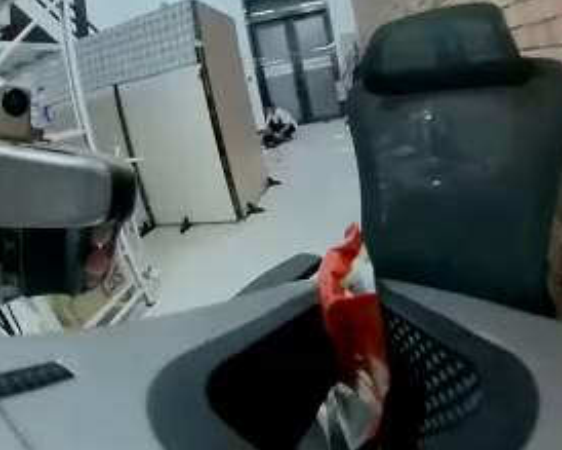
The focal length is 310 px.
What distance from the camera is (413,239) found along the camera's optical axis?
66.6 cm

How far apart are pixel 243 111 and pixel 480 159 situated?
2.607 m

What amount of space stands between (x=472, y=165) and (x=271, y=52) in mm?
5299

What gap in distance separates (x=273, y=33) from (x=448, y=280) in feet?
17.632

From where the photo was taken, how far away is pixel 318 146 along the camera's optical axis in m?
4.407

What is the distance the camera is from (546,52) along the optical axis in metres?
0.423

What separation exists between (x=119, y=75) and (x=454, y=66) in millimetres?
2623

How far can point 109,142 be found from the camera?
2.646 meters

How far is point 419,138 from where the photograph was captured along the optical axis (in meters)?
0.586

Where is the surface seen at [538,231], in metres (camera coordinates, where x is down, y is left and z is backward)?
(0.045, -0.467, -0.467)

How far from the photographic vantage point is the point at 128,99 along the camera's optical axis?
93.76 inches

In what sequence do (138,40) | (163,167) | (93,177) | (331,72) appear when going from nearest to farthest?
(93,177) → (138,40) → (163,167) → (331,72)

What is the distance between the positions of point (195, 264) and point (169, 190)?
83.1 centimetres

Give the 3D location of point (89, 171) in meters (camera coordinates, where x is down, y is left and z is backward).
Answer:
(-0.016, 0.074, -0.114)

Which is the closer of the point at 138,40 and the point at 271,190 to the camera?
the point at 138,40

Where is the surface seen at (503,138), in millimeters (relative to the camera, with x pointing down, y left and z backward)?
(-137, -408, -462)

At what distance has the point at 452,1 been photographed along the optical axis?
772 millimetres

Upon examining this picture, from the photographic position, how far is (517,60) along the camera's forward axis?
1.205ft

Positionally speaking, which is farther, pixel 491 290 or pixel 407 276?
pixel 407 276

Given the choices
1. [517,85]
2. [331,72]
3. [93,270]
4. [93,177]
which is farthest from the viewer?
[331,72]

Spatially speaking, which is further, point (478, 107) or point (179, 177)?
point (179, 177)

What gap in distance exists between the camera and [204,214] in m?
2.817

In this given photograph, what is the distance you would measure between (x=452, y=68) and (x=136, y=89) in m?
2.503
